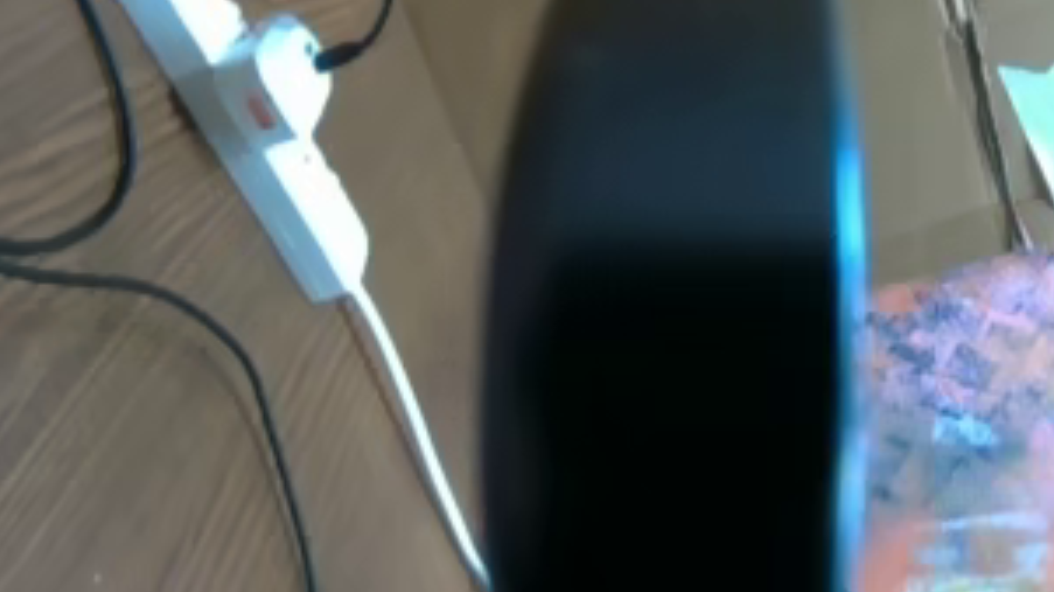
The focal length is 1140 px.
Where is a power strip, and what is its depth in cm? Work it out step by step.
Pixel: (246, 78)
Opposite edges: (212, 140), (321, 71)
Apparent size = √((321 − 212)² + (140 − 71)²) = 129 px
Actual size ≈ 6.3 cm
Distance = focal length × actual size / apparent size = 1140 × 6.3 / 129 = 55.7 cm
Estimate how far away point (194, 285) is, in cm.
51.7
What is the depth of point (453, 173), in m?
0.94
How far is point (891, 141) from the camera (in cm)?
100.2
